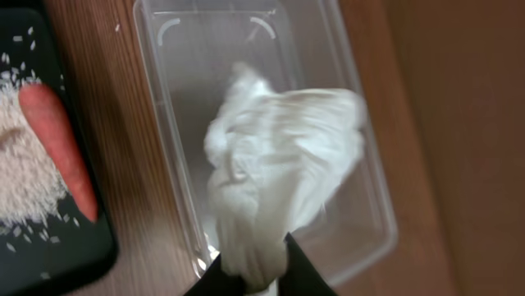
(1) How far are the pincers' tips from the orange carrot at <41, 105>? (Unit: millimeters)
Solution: About 239 millimeters straight-line.
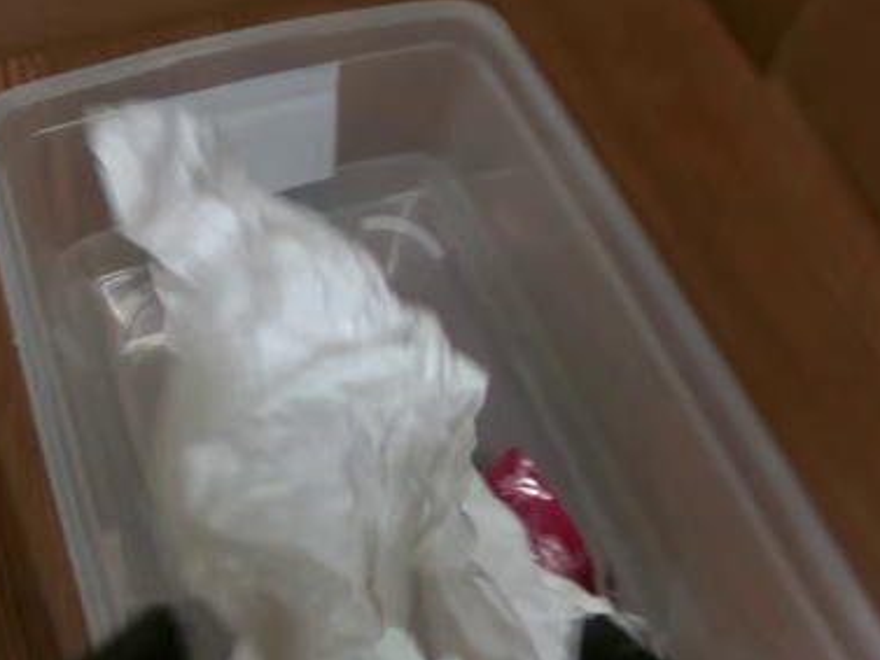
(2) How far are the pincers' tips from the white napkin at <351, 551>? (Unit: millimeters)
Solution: About 141 millimeters straight-line.
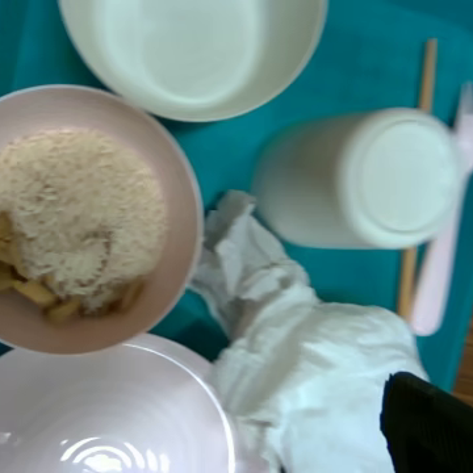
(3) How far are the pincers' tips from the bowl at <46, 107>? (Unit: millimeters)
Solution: About 147 millimeters straight-line.
